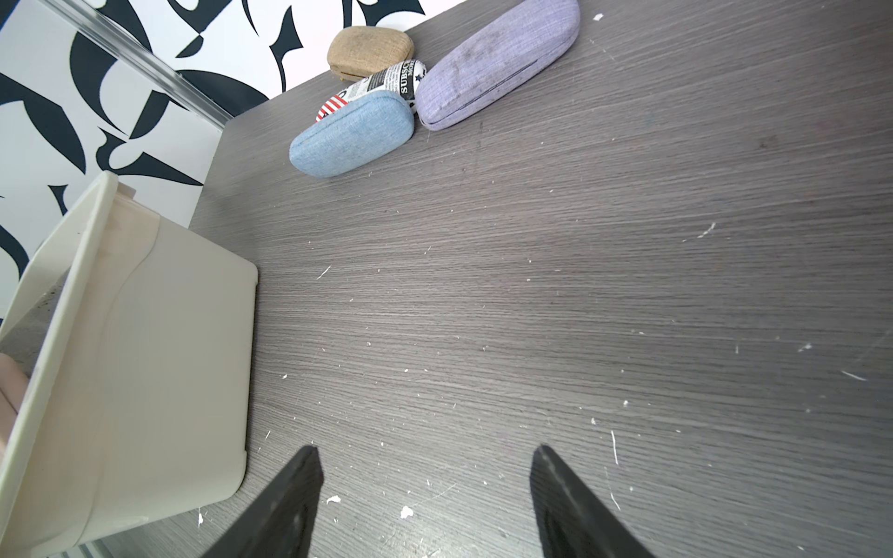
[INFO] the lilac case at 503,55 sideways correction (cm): 6.3 right
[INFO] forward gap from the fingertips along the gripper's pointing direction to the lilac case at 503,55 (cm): 26.9
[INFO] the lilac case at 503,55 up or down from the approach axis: up
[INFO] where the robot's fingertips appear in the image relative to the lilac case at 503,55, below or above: below
